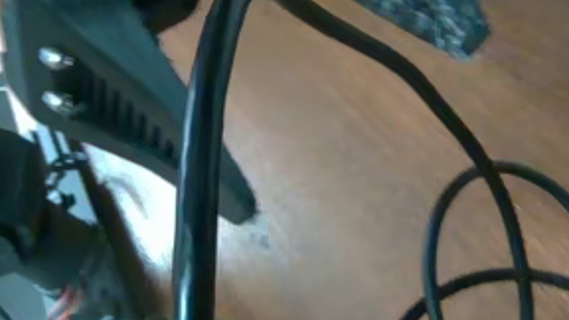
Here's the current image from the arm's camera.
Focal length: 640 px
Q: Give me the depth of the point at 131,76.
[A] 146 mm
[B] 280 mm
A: A
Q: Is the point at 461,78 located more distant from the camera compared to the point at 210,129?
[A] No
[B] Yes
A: B
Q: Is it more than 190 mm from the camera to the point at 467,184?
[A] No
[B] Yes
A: B
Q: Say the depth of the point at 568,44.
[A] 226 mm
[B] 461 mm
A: B
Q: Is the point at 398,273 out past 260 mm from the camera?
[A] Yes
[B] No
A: A
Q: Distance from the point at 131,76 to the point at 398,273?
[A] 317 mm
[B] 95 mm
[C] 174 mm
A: A
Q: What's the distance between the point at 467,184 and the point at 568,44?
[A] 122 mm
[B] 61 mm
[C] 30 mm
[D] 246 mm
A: A
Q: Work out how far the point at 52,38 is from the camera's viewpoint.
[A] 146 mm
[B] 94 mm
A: A
